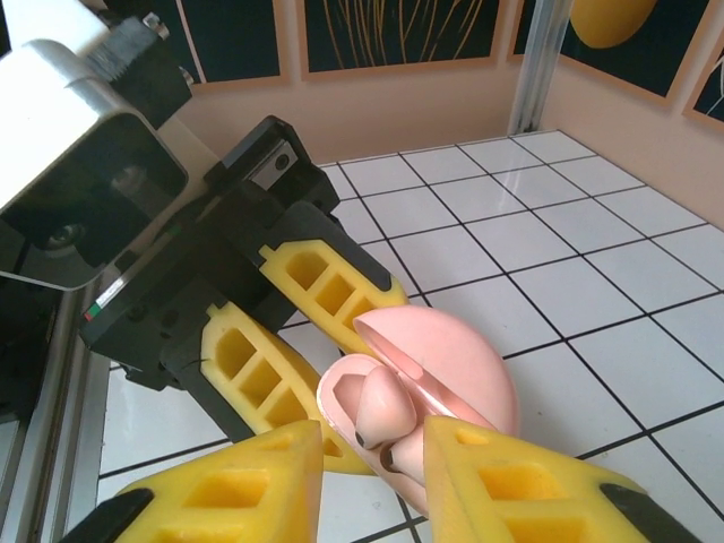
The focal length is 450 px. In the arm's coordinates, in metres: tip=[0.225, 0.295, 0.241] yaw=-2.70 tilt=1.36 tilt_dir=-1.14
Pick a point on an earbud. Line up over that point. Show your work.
Earbud: at (386, 412)
Where the gripper would land: (368, 476)
Offset right in the image ≈ 0.003 m
Offset up in the image ≈ 0.007 m
Image right, in the arm's axes = (cos(yaw), sin(yaw)) = (cos(-2.70), sin(-2.70)) = (-0.904, -0.427)
Image up, in the arm's axes = (-sin(yaw), cos(yaw)) = (0.427, -0.904)
Move = offset right × image right + offset up × image up = 0.003 × (-0.904, -0.427) + 0.007 × (0.427, -0.904) = (0.000, -0.008) m
Target = tip + move = (0.225, 0.295) + (0.000, -0.008) = (0.225, 0.287) m
Length of the move = √(0.000² + (-0.008)²) = 0.008 m
Lined up before the move (within 0.02 m)? 0.008 < 0.02, so yes
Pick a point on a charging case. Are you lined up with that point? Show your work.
Charging case: at (454, 376)
Where the gripper would land: (368, 476)
Offset right in the image ≈ 0.018 m
Offset up in the image ≈ 0.012 m
Image right, in the arm's axes = (cos(yaw), sin(yaw)) = (cos(-2.70), sin(-2.70)) = (-0.904, -0.427)
Image up, in the arm's axes = (-sin(yaw), cos(yaw)) = (0.427, -0.904)
Move = offset right × image right + offset up × image up = 0.018 × (-0.904, -0.427) + 0.012 × (0.427, -0.904) = (-0.011, -0.019) m
Target = tip + move = (0.225, 0.295) + (-0.011, -0.019) = (0.214, 0.276) m
Length of the move = √((-0.011)² + (-0.019)²) = 0.022 m
Lined up (within 0.02 m)? 0.022 ≥ 0.02, so no
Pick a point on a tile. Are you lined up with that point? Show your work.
Tile: at (567, 289)
Where the gripper would land: (368, 476)
Offset right in the image ≈ 0.221 m
Offset up in the image ≈ 0.306 m
Image right, in the arm's axes = (cos(yaw), sin(yaw)) = (cos(-2.70), sin(-2.70)) = (-0.904, -0.427)
Image up, in the arm's axes = (-sin(yaw), cos(yaw)) = (0.427, -0.904)
Move = offset right × image right + offset up × image up = 0.221 × (-0.904, -0.427) + 0.306 × (0.427, -0.904) = (-0.069, -0.371) m
Target = tip + move = (0.225, 0.295) + (-0.069, -0.371) = (0.156, -0.076) m
Length of the move = √((-0.069)² + (-0.371)²) = 0.377 m
Lined up (within 0.02 m)? 0.377 ≥ 0.02, so no
